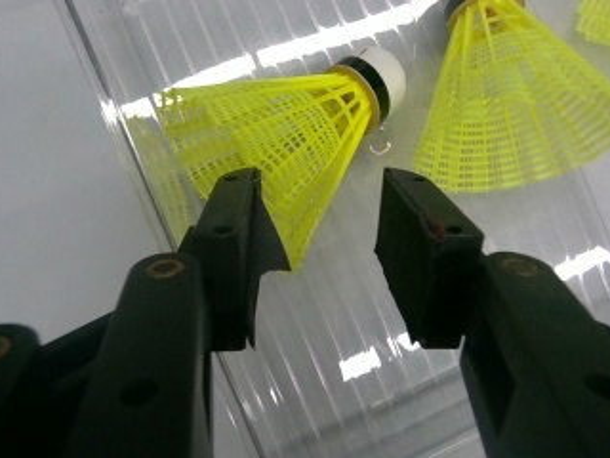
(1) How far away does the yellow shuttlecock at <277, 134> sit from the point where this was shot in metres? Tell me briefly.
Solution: About 0.116 m.
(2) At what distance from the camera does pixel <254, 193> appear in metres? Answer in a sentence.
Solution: I'd estimate 0.097 m.
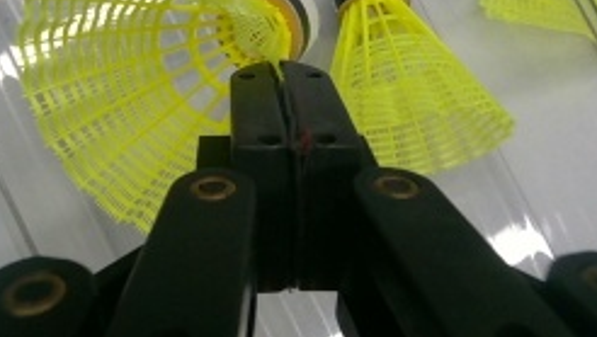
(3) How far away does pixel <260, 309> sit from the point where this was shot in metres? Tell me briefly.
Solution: About 0.195 m.
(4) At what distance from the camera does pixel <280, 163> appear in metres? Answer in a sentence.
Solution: I'd estimate 0.088 m.
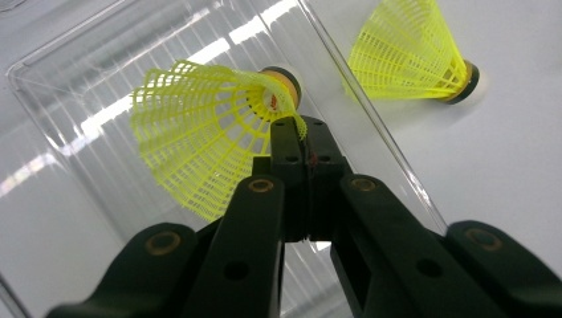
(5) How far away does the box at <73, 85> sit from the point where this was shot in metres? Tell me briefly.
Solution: About 0.175 m.
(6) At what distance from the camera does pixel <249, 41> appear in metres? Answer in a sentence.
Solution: I'd estimate 0.179 m.
